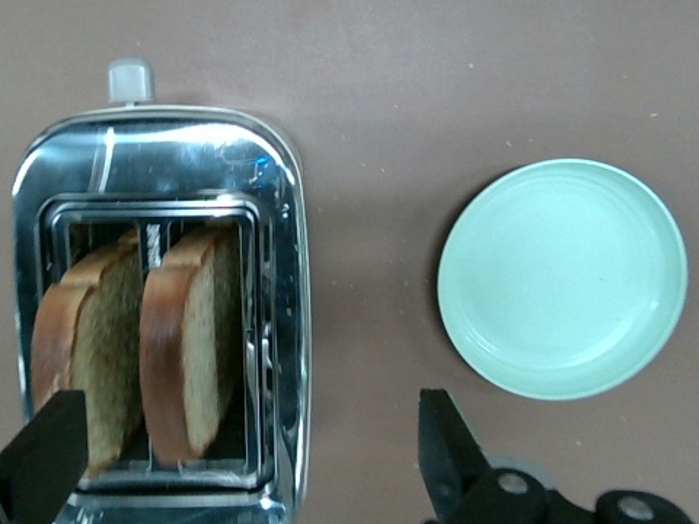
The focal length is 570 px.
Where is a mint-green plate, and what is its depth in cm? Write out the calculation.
Position in the image: (562, 275)
Edges: (439, 279), (686, 279)
Size in pixels = 686 − 439 = 247 px
Real size ≈ 20.0 cm
Depth = focal length × real size ÷ size in pixels = 570 × 20.0 ÷ 247 = 46.2 cm
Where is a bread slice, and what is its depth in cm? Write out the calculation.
Position in the image: (190, 316)
Edges: (190, 233), (190, 459)
Size in pixels = 459 − 233 = 226 px
Real size ≈ 11.0 cm
Depth = focal length × real size ÷ size in pixels = 570 × 11.0 ÷ 226 = 27.7 cm
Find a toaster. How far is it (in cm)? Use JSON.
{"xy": [155, 171], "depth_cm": 28.1}
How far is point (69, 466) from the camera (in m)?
0.139
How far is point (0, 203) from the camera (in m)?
0.472
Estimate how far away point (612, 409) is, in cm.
49.1
